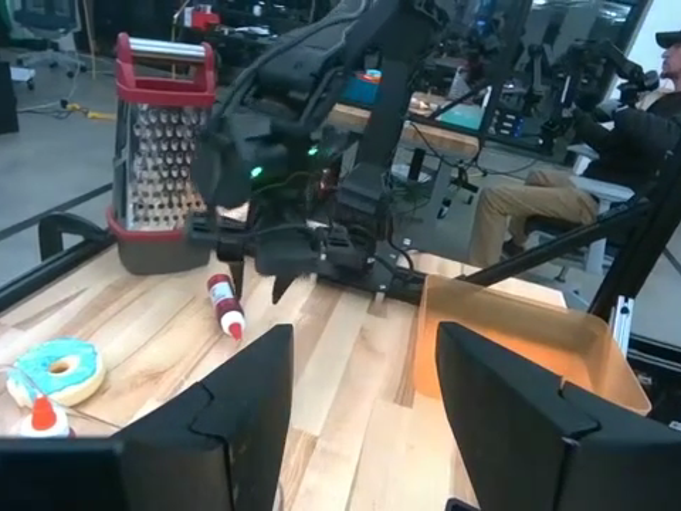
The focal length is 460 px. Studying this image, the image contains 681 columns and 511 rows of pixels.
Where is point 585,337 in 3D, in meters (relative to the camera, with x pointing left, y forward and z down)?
(-0.347, 0.656, 0.116)

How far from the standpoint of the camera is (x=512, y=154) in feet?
7.032

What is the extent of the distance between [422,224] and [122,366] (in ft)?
8.784

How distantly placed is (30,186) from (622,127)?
3.126 m

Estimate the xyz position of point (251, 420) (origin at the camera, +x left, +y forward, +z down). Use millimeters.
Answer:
(13, 65, 24)

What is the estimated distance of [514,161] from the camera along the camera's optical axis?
2.228 metres

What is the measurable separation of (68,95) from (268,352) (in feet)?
17.544

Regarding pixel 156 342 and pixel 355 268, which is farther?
pixel 355 268

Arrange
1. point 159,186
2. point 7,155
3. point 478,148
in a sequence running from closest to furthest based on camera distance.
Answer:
point 159,186, point 478,148, point 7,155

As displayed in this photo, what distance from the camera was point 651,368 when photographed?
0.668 metres

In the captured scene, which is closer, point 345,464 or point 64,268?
point 345,464

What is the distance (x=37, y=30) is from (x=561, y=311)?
599.8 cm

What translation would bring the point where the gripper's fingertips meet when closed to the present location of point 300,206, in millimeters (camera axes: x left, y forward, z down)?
(47, 338, -68)

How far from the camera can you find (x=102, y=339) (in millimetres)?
533

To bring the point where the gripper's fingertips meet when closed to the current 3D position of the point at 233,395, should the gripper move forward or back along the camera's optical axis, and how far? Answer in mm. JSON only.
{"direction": "back", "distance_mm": 41}

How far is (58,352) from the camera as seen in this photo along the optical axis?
463 millimetres

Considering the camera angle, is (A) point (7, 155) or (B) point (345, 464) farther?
(A) point (7, 155)

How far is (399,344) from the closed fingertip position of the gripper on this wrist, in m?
0.540

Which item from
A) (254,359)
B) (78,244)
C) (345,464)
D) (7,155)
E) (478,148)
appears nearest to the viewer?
(254,359)

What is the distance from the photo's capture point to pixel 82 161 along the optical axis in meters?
3.217

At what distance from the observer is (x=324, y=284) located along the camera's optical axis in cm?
73.5

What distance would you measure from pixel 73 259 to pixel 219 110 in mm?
396

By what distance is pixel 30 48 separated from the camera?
4.843 m

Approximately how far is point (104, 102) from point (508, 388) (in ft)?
17.112

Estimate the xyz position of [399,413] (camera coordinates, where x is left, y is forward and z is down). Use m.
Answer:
(-0.066, 0.520, 0.179)

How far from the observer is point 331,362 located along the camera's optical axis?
574 mm

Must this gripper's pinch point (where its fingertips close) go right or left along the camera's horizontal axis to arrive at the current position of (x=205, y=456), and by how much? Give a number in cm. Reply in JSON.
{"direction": "left", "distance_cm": 2.2}
